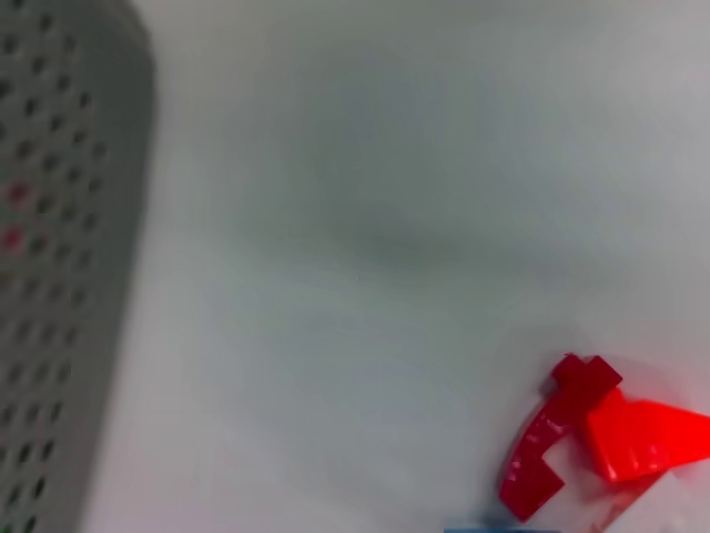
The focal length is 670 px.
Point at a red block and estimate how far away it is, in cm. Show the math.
Location: (530, 482)
Edge pixels: (512, 511), (597, 357)
Size in pixels = √((597 − 512)² + (511 − 357)²) = 176 px
Real size ≈ 4.8 cm
Distance = focal length × real size / size in pixels = 670 × 4.8 / 176 = 18.3 cm
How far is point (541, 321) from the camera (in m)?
0.198
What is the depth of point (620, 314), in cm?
19.6
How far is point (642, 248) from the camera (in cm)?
19.7
